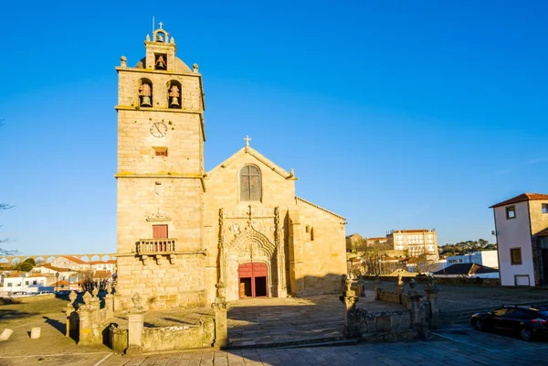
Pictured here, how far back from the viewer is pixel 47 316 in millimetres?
26672

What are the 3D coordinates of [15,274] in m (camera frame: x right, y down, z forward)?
(-46.58, 16.57, 72.31)

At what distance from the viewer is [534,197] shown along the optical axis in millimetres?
30578

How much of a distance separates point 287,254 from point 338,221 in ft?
16.1

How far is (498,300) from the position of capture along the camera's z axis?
23.7m

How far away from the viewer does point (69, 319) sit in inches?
739

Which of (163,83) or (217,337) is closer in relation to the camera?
(217,337)

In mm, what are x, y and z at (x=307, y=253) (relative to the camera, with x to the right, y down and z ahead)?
(2557, 5428, 30719)

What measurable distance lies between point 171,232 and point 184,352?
11870 millimetres

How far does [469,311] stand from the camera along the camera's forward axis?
19.9 m

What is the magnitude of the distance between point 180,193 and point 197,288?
19.9 ft

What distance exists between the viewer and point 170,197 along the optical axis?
25.6m

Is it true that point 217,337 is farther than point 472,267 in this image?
No

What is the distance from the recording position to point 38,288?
64.1m

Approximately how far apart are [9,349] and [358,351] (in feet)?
44.2

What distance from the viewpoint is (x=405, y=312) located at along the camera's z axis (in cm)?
1596

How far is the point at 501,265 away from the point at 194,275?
24856 millimetres

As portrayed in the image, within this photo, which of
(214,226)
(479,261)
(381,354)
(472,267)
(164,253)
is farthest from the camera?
(479,261)

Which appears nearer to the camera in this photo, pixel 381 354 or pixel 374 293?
pixel 381 354

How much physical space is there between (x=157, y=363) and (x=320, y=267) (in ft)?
63.6

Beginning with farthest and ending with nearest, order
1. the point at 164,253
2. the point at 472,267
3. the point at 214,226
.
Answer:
the point at 472,267, the point at 214,226, the point at 164,253

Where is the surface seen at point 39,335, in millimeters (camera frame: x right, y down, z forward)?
(-10701, 6946, 18297)

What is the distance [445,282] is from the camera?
38.9m
